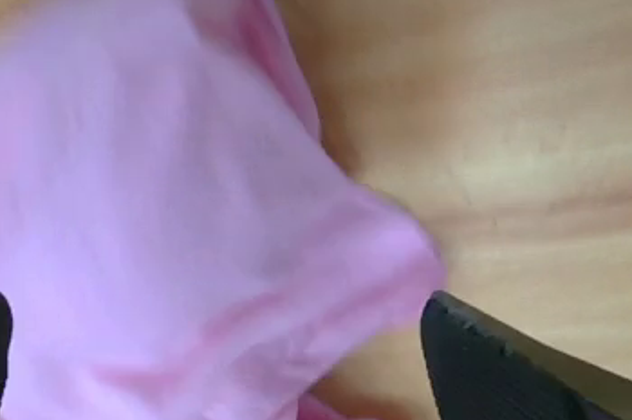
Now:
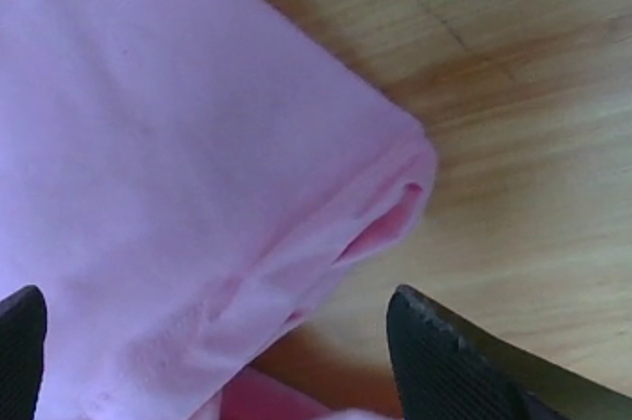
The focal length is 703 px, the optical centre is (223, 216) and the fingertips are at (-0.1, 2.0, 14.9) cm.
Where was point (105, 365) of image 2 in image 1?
[218, 378]
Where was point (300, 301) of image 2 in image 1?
[353, 341]
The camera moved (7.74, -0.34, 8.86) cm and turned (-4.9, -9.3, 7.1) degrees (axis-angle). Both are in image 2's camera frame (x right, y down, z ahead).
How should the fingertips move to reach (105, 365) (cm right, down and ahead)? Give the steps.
Match in image 1: (218, 378)
Lens distortion: small
Corrected for the turn = (218, 378) rotated by (4.9, 9.3, -7.1) degrees = (348, 310)
Disparity in x = 348 - 105 = 243 px
Pixels from centre = 348 - 223 = 125 px
Depth = (focal length · move right - pixels from centre · move ahead) / disparity = (703 · 7.74 - 125 · 8.86) / 243 = (5441.22 - 1107.5) / 243 = 4333.72 / 243 = 17.8 cm
Right of the camera = (x - centre x) · depth / focal length = (105 - 223) · 17.8 / 703 = -3.0 cm
Down from the camera = (y - centre y) · depth / focal length = (365 - 216) · 17.8 / 703 = 3.8 cm
From the fingertips = (right, down, depth) - fingertips = (-3.0, 3.8, 17.8) - (-0.1, 2.0, 14.9) = (-2.9, 1.8, 2.9) cm
Between the fingers? no
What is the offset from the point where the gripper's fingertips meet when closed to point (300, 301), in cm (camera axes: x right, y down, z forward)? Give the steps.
Match in image 1: (353, 341)
Lens distortion: small
Corrected for the turn = (353, 341) rotated by (4.9, 9.3, -7.1) degrees = (485, 259)
Disparity in x = 485 - 300 = 185 px
Pixels from centre = 485 - 223 = 262 px
Depth = (focal length · move right - pixels from centre · move ahead) / disparity = (703 · 7.74 - 262 · 8.86) / 185 = (5441.22 - 2321.32) / 185 = 3119.9 / 185 = 16.9 cm
Right of the camera = (x - centre x) · depth / focal length = (300 - 223) · 16.9 / 703 = 1.9 cm
Down from the camera = (y - centre y) · depth / focal length = (301 - 216) · 16.9 / 703 = 2.0 cm
From the fingertips = (right, down, depth) - fingertips = (1.9, 2.0, 16.9) - (-0.1, 2.0, 14.9) = (2.0, 0.0, 2.0) cm
Between the fingers? maybe
